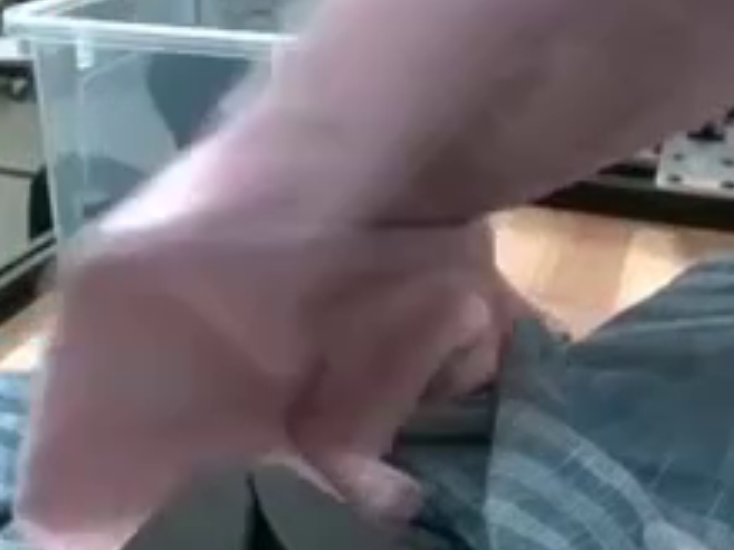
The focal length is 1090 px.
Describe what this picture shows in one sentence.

A blurry bare hand and forearm reach down across the view, with patterned blue-grey fabric on the right and a clear plastic bin behind.

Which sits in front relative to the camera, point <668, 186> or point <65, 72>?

point <65, 72>

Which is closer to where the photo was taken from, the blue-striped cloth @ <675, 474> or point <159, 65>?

the blue-striped cloth @ <675, 474>

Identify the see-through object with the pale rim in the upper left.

It is a clear plastic bin.

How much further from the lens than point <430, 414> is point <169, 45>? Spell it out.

twenty centimetres

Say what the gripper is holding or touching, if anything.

Unclear, a hand blocks the view

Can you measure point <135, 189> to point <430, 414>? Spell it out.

twenty-eight centimetres

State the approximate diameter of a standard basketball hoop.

About 18 inches (46 cm)

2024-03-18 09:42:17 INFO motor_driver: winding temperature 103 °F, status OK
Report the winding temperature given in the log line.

The winding temperature is 103 °F.

